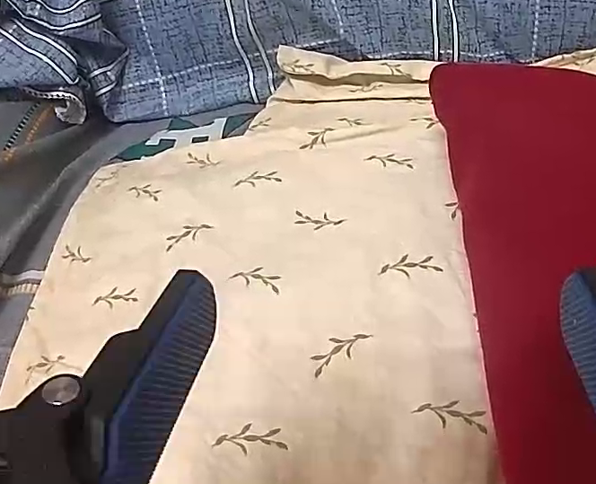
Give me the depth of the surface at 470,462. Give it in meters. 0.173 meters
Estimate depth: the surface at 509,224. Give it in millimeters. 187 millimeters
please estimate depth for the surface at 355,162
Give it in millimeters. 301 millimeters
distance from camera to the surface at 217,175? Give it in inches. 12.4 inches
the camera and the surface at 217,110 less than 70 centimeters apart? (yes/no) yes
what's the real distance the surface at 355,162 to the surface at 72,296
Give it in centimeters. 17.0 centimeters
